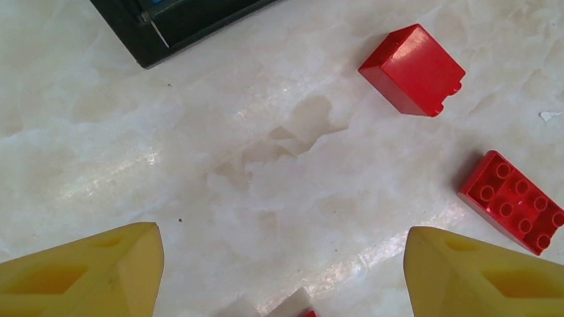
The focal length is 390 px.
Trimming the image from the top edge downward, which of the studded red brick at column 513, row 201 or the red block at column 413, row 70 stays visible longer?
The studded red brick
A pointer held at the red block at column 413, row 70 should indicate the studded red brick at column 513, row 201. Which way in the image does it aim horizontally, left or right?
Right
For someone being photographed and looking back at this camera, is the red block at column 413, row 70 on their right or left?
Left
